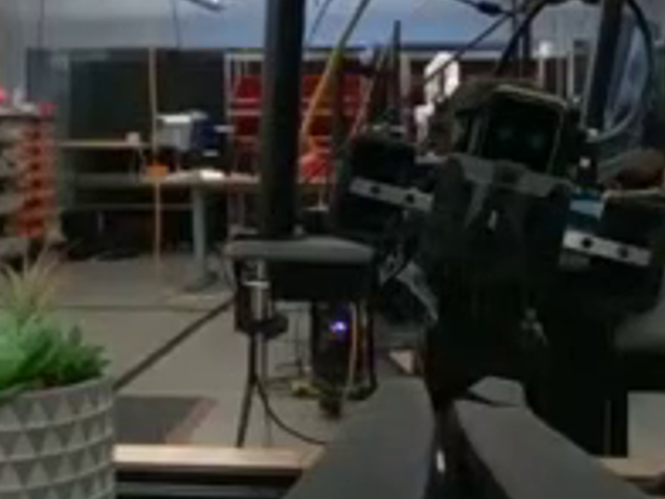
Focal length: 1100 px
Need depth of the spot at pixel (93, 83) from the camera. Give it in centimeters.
Along the camera's viewing axis, the spot at pixel (93, 83) is 625.8 centimeters out.
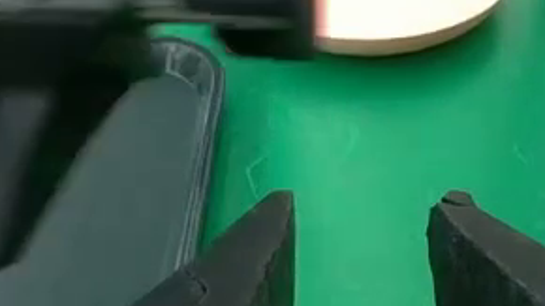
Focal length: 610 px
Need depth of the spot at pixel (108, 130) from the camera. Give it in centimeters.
Along the camera's viewing axis, the spot at pixel (108, 130) is 46.7 centimeters out.
